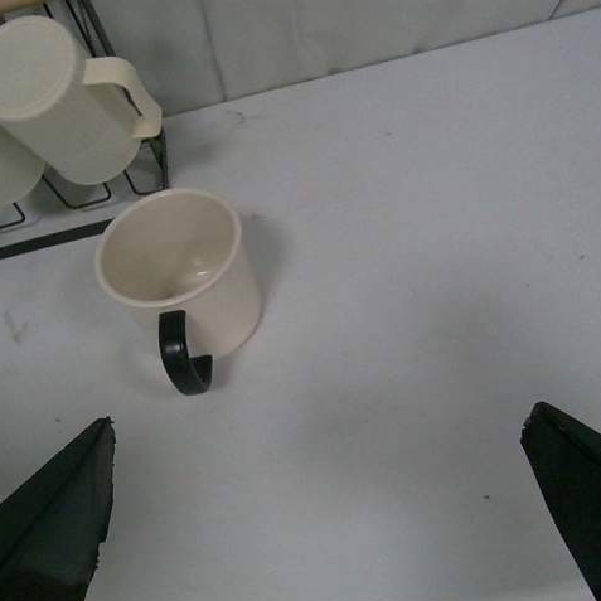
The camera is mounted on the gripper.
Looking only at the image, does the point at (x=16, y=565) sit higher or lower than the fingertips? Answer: lower
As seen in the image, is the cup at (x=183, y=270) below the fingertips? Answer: no
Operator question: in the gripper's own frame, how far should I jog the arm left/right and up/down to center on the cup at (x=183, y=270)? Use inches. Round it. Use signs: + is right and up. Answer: -3, -4
